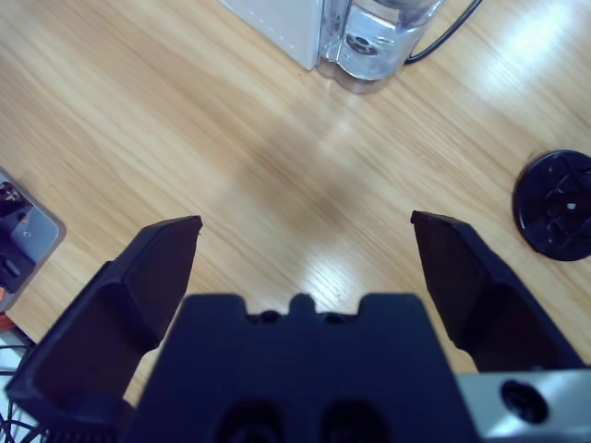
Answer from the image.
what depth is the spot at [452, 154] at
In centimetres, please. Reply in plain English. The z-distance from the camera to the spot at [452, 154] is 27.4 centimeters.
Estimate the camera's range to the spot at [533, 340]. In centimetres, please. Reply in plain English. The spot at [533, 340] lies at roughly 6.5 centimeters from the camera.
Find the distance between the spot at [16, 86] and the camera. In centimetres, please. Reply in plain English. The camera depth at the spot at [16, 86] is 26.6 centimeters.
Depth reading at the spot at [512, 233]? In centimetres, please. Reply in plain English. The camera's distance to the spot at [512, 233] comes out to 27.5 centimeters.
